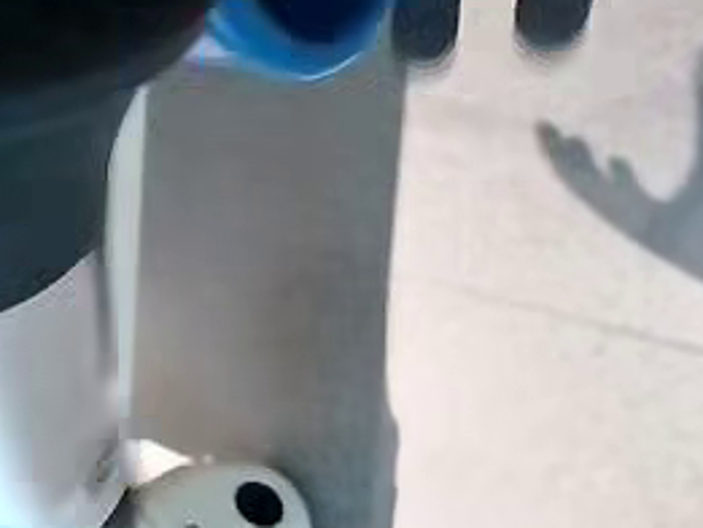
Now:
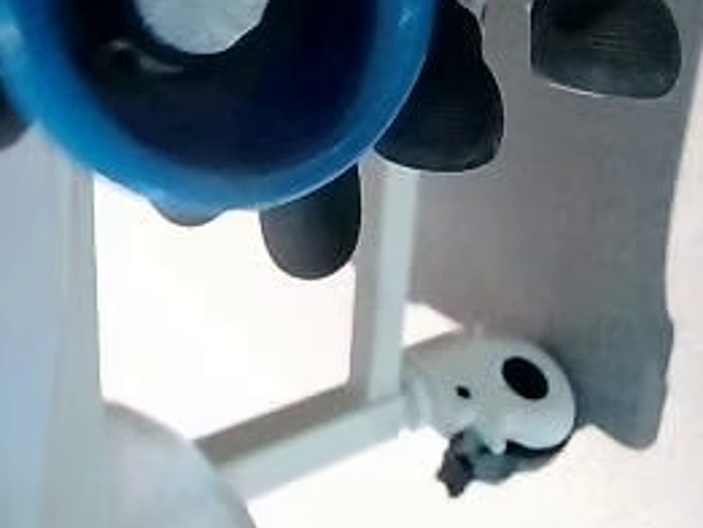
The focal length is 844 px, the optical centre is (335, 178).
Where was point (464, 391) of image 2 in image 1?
out of view
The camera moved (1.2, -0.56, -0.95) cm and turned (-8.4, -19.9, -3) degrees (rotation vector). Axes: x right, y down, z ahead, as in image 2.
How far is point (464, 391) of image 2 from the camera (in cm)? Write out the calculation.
Match in image 1: out of view, so can't triangulate
Depth by eye ≈ 64.6 cm
